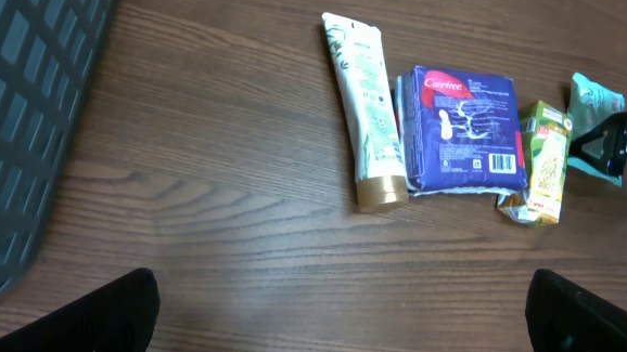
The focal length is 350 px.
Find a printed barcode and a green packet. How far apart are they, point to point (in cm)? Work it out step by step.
Printed barcode: at (502, 161), depth ~ 35.0 cm
Green packet: at (532, 206), depth ~ 37.0 cm
Difference across the image ~ 6.2 cm
Depth difference = 37.0 - 35.0 = 2.0 cm
Total distance = sqrt(difference across the image**2 + depth difference**2) = sqrt(6.2**2 + 2.0**2) = 6.5 cm
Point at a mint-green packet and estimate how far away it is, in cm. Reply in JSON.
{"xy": [597, 103], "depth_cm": 44.5}
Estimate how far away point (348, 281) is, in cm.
33.8
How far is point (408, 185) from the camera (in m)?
0.346
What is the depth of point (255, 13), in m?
0.379
